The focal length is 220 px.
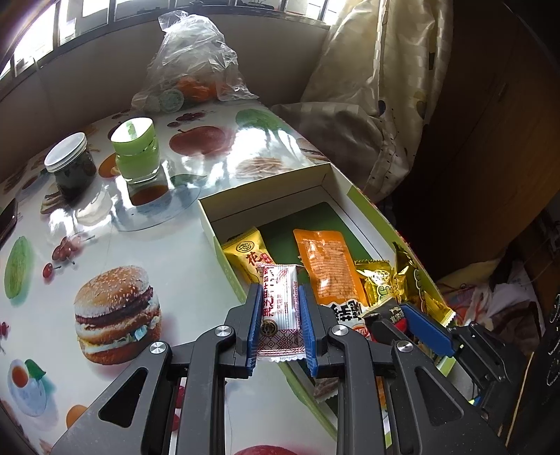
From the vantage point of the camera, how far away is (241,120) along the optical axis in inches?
12.38

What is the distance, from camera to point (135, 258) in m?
0.162

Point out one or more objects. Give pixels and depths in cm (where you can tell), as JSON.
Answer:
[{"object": "phone", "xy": [7, 221]}, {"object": "small yellow packet", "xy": [250, 257], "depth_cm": 16.0}, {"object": "green-lidded jar", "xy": [138, 154], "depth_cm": 18.2}, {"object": "open green-lined box", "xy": [266, 189], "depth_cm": 20.1}, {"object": "clear plastic bag", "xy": [196, 63]}, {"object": "fruit-print table", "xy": [140, 252], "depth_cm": 16.6}]

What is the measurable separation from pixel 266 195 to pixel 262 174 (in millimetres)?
53

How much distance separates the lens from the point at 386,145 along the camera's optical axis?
491 millimetres

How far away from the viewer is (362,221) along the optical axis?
21.3cm

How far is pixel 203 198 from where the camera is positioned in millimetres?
163

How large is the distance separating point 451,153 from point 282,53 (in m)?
0.635

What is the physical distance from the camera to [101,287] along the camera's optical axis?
139 mm

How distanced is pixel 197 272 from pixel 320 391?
13.4 centimetres

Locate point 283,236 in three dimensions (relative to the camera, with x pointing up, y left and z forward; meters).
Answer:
(-0.001, -0.005, 0.199)

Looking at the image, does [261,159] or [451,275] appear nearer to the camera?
[261,159]

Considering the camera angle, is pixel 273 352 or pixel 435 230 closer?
pixel 273 352

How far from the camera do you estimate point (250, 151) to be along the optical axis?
0.270m

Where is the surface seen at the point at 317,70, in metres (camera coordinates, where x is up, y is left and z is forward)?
(0.466, -0.112, 0.472)

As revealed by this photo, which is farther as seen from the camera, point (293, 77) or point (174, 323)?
point (293, 77)

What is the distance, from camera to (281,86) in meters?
0.512

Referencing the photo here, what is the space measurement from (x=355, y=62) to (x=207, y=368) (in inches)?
27.73
